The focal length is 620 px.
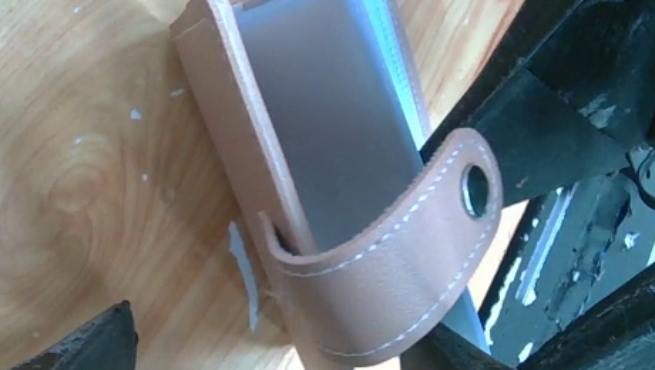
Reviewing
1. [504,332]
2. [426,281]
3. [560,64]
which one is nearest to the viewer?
[426,281]

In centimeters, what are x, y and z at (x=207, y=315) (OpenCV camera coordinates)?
(-3.4, 3.7, 17.1)

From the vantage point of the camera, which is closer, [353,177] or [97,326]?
[97,326]

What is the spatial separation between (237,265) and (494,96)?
0.09 metres

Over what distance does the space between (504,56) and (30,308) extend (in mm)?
118

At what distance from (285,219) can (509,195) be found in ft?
0.20

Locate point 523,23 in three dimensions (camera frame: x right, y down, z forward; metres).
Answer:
(0.039, -0.032, 0.130)

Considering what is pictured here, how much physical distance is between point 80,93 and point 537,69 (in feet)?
0.34

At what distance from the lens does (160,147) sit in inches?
6.38

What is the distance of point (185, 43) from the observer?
15.5 centimetres

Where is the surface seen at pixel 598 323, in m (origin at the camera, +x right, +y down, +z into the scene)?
(0.044, 0.023, 0.103)

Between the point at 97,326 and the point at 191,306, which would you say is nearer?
the point at 97,326

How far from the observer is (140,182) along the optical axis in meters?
0.16

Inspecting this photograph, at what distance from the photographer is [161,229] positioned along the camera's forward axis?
16.2 cm

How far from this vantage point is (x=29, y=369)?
0.310 ft

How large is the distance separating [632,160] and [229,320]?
0.865 feet

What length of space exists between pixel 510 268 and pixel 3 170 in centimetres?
22.0

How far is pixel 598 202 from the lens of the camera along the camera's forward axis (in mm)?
338

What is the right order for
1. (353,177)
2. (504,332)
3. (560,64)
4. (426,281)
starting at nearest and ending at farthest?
(426,281)
(560,64)
(353,177)
(504,332)

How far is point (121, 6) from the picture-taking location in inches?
6.12

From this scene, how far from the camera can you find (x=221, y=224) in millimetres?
175

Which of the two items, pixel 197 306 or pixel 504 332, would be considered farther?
pixel 504 332

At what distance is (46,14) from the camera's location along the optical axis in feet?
0.47
